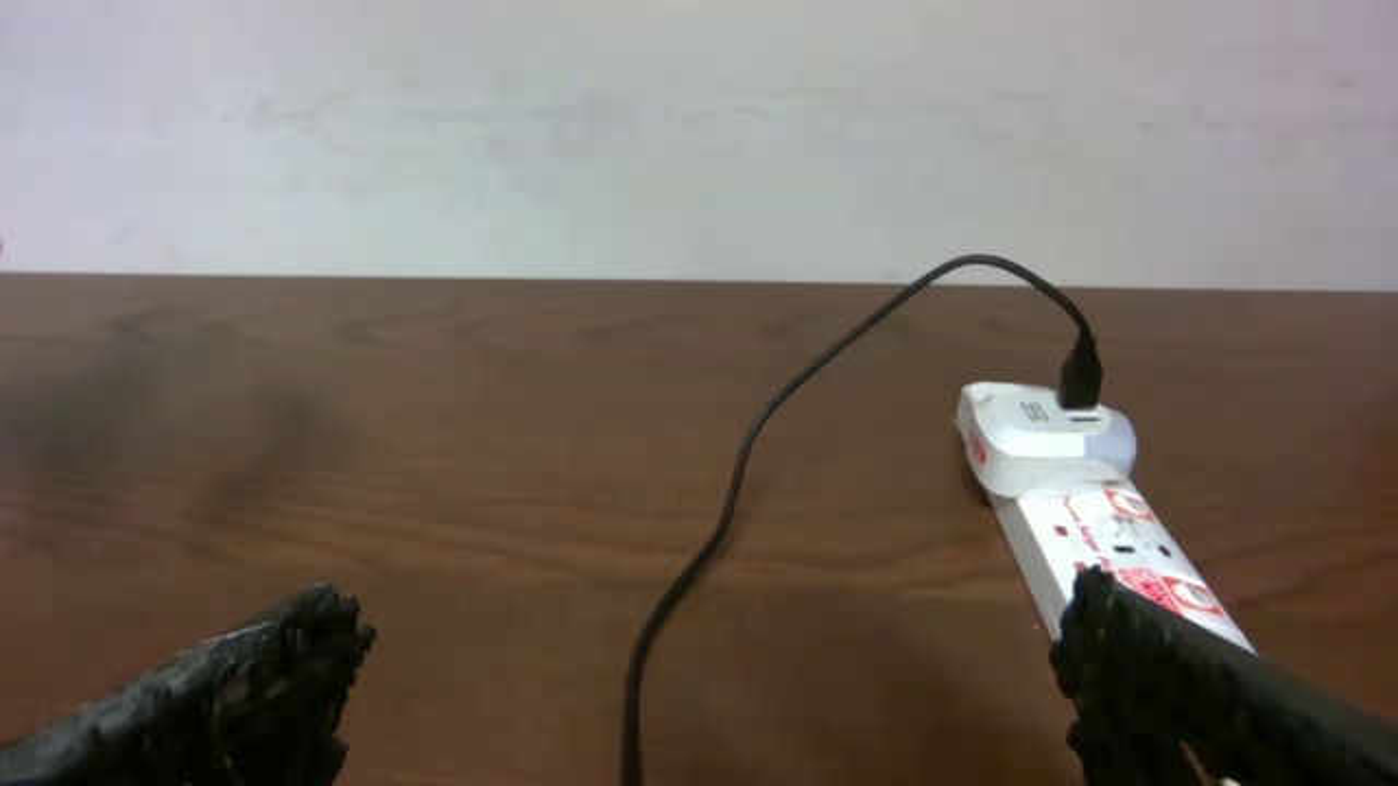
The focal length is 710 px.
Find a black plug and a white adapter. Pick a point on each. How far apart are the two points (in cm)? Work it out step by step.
Black plug: at (1080, 380), depth ~ 32.5 cm
White adapter: at (1051, 457), depth ~ 31.9 cm
Gap across the image ~ 3.8 cm
Depth gap = 32.5 - 31.9 = 0.6 cm
Total distance = sqrt(gap across the image**2 + depth gap**2) = sqrt(3.8**2 + 0.6**2) = 3.8 cm
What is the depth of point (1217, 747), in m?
0.07
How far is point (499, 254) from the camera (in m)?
0.62
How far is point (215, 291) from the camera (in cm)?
63.5
